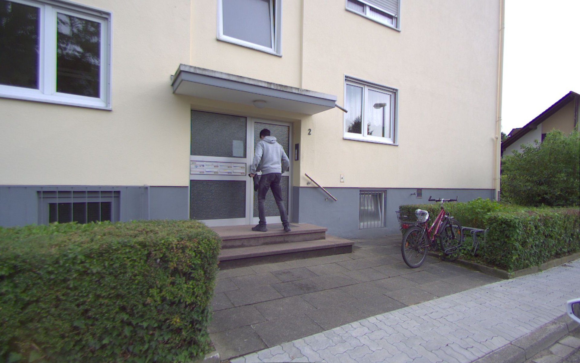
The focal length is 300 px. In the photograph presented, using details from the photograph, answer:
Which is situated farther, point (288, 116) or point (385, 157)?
point (385, 157)

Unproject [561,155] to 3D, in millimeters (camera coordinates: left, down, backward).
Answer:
(-6610, -653, -7294)

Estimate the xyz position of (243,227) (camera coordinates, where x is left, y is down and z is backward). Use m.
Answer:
(0.88, 0.76, -5.36)

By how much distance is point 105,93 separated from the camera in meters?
4.33

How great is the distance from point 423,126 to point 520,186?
2.70 meters

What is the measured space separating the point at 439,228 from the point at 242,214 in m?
3.65

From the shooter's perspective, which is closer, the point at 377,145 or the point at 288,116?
the point at 288,116

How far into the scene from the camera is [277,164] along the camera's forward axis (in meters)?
5.01

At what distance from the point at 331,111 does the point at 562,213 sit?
15.6 feet

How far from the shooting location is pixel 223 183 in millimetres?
5556

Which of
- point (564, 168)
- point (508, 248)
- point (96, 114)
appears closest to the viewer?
point (96, 114)

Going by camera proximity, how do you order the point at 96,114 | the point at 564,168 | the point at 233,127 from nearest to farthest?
the point at 96,114 < the point at 233,127 < the point at 564,168

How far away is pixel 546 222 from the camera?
5.25 m

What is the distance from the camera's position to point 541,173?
7.35 m

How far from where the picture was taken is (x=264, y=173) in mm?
4978

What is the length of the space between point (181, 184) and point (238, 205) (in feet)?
4.00

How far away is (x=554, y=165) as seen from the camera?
24.4 feet

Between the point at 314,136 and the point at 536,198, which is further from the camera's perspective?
the point at 536,198

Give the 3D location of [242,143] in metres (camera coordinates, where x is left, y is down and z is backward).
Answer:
(0.97, -0.75, -5.82)

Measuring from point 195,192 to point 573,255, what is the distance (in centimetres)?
755

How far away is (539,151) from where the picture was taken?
7.39 m

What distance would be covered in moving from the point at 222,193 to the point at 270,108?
182 centimetres

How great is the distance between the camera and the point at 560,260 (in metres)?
5.65
